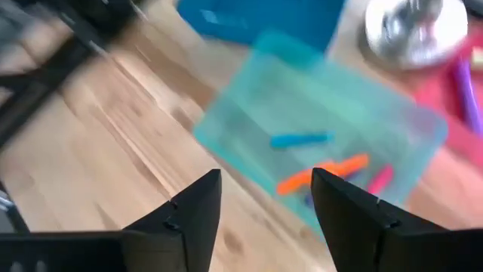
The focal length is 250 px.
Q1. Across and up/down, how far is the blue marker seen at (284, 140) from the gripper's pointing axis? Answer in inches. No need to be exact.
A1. right: 2 in / down: 3 in

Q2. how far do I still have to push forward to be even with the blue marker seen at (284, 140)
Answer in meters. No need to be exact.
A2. 0.24 m

